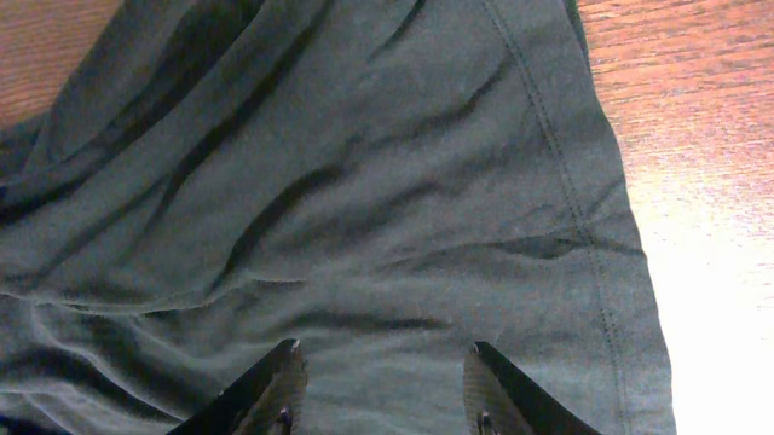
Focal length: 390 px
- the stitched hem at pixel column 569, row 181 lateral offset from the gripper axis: right: 3.1 in
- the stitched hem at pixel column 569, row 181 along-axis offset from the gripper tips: 3.5 in
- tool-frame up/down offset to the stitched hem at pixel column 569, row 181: up: 0.6 in
